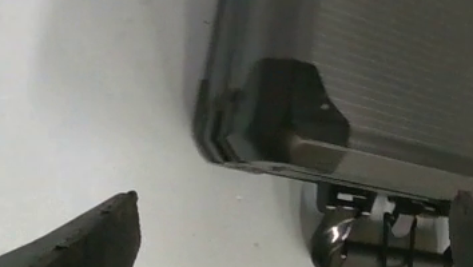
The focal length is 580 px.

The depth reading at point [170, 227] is thirty-five centimetres.
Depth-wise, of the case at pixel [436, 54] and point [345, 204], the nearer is the case at pixel [436, 54].
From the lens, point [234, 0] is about thirty-four centimetres away.
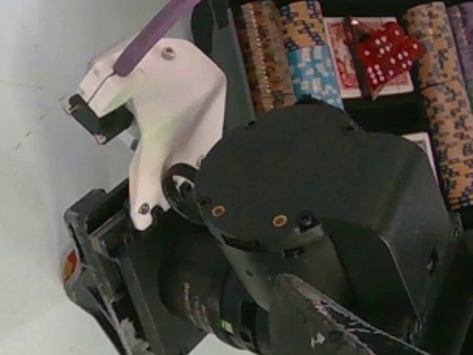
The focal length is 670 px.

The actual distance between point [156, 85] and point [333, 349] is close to eighteen centimetres.
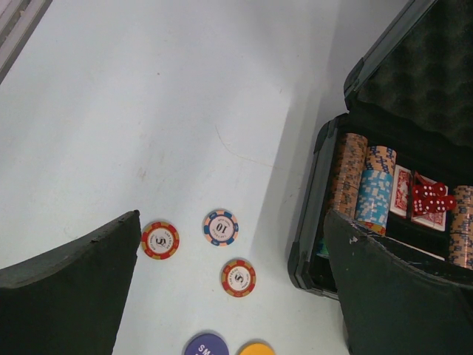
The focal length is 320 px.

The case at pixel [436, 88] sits thirty-six centimetres from the camera.
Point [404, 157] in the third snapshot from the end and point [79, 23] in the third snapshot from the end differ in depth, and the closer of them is point [404, 157] in the third snapshot from the end.
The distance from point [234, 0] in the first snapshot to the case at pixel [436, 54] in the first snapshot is twelve centimetres.
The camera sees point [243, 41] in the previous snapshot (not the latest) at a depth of forty-seven centimetres.
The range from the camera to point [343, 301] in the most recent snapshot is twelve centimetres.
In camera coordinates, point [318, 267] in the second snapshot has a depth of twenty-one centimetres.
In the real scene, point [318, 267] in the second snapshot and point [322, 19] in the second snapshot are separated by thirty-seven centimetres, point to point.
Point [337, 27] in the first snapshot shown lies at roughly twenty-eight centimetres from the camera.
